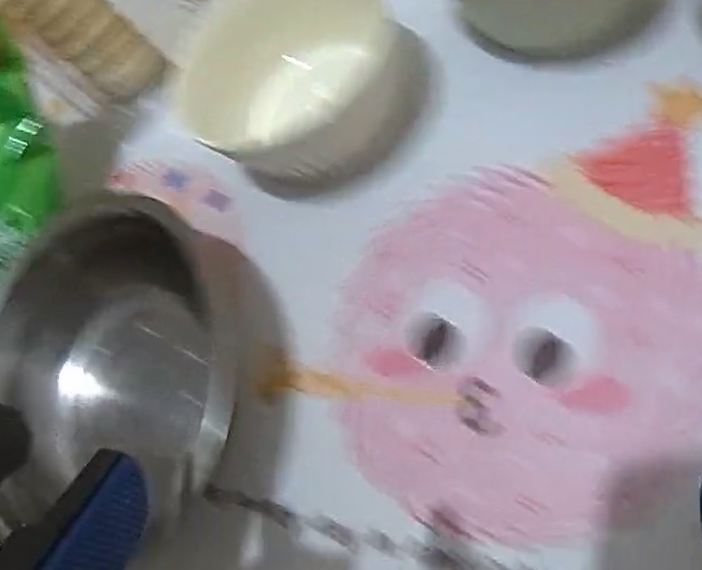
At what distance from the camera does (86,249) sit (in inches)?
12.98

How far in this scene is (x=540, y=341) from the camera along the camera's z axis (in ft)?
0.824

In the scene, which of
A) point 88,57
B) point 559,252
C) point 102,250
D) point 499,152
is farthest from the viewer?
point 88,57

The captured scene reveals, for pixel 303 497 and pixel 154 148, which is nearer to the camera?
pixel 303 497

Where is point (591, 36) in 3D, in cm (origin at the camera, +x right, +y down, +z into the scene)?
(10.9, -11.5, 27.4)

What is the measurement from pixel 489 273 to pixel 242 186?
0.146m

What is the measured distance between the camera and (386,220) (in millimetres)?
301

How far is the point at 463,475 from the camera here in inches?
9.70

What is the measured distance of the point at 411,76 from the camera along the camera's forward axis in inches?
12.81

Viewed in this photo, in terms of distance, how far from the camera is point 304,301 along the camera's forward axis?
0.305m

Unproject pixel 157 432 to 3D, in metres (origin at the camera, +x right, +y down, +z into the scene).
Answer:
(-0.098, 0.073, 0.316)

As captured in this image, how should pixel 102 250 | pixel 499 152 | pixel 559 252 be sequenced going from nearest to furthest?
pixel 559 252 → pixel 499 152 → pixel 102 250

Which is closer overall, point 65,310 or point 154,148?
point 65,310

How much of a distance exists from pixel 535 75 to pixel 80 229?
240mm

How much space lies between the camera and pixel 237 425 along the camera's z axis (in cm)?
29.8

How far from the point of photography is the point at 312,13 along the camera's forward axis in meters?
0.329

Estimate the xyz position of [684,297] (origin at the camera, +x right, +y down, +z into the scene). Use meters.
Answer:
(0.128, 0.005, 0.231)

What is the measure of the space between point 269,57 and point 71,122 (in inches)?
7.48

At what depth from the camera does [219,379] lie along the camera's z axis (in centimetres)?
24.8

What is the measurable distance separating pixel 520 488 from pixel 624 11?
21.4cm

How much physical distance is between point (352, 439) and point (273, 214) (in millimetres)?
123

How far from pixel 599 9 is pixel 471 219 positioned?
0.361ft

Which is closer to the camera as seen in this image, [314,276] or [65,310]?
[314,276]
